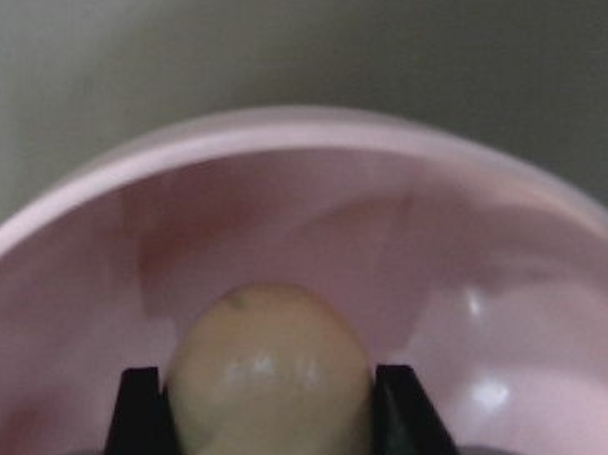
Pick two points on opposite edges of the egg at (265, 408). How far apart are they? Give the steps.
Actual size ≈ 3.6 cm
Endpoints: (170, 408), (369, 408)
Size in the image = 369 − 170 = 199 px
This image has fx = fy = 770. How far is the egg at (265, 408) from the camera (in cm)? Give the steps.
Distance = focal length × actual size / size in the image = 770 × 3.6 / 199 = 13.9 cm
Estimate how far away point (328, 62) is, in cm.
15.0
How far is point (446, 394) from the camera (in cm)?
16.2
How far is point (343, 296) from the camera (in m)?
0.163
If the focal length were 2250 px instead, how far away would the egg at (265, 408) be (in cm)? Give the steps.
Distance = focal length × actual size / size in the image = 2250 × 3.6 / 199 = 40.7 cm
